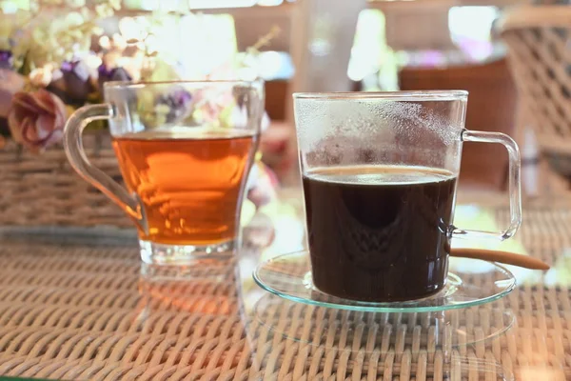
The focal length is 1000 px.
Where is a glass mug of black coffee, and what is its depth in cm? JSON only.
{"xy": [386, 190], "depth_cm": 49.8}
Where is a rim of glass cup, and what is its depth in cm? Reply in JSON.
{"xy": [388, 95], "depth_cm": 49.9}
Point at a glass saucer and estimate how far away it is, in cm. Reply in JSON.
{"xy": [453, 294], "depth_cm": 50.9}
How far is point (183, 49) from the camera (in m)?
0.686
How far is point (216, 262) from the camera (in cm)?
61.0
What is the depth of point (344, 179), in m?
0.510
